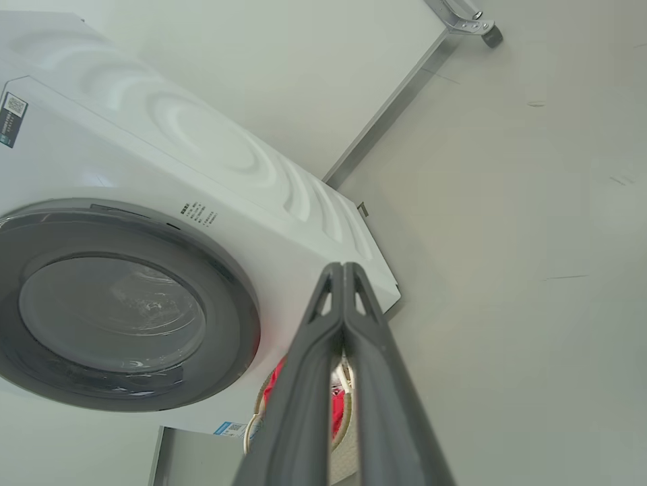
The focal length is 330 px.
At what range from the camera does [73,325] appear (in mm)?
587

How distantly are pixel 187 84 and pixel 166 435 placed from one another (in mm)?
1262

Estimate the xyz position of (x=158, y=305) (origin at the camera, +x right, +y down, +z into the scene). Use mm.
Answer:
(-307, 115, 606)

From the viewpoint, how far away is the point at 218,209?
50.3 centimetres

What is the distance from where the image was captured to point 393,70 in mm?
988

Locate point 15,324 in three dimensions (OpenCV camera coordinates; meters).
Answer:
(-0.504, 0.132, 0.522)

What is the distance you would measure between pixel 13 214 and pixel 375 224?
2.457 feet

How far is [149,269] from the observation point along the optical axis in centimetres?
53.7

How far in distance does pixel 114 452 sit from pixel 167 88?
47.32 inches

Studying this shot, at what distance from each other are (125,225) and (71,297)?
22.0 centimetres

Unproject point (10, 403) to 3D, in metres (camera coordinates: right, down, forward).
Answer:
(-1.025, 0.522, 1.011)

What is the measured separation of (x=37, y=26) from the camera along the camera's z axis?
0.53 metres

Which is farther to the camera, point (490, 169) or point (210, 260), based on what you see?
point (490, 169)

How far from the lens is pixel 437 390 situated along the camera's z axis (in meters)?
0.53

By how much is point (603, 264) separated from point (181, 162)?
0.61 m

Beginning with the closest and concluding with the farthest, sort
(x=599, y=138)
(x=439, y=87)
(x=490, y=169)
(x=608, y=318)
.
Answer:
(x=608, y=318) < (x=599, y=138) < (x=490, y=169) < (x=439, y=87)

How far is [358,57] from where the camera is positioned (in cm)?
95.2

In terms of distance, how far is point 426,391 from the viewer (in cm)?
54.7

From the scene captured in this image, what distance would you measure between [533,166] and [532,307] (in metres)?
0.27

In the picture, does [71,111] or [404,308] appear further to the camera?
[404,308]

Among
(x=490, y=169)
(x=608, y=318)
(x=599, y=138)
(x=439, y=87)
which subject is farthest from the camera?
(x=439, y=87)

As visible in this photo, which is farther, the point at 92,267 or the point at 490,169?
the point at 490,169

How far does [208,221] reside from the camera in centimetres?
51.0
